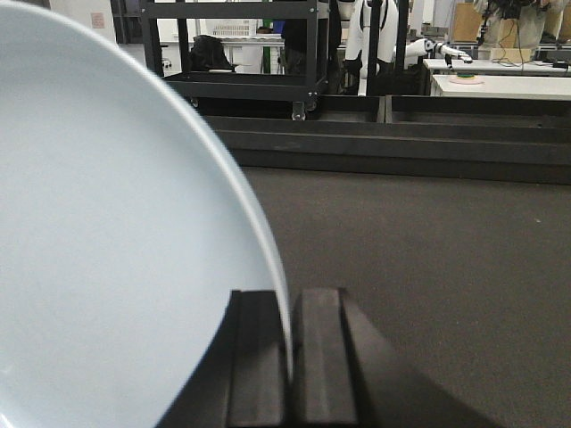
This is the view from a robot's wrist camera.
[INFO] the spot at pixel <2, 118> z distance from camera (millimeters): 143
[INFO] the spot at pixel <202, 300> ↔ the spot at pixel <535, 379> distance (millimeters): 442
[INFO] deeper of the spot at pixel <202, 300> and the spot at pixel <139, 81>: spot at pixel <202, 300>
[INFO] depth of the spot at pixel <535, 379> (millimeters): 447
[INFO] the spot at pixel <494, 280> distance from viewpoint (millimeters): 620
